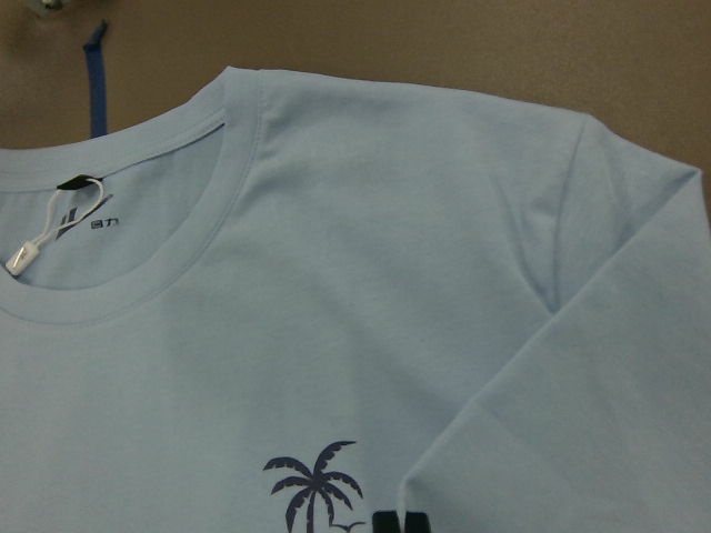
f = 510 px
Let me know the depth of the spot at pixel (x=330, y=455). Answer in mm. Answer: 204 millimeters.
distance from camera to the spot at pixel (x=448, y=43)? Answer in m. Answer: About 0.232 meters from the camera.
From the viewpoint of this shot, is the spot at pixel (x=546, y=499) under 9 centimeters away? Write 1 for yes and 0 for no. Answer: 0
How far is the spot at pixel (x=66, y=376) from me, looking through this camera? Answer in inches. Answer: Roughly 9.5 inches from the viewpoint.
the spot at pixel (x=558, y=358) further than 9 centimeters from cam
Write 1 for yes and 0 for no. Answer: 1
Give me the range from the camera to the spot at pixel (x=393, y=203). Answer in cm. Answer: 22.1 centimeters, roughly.
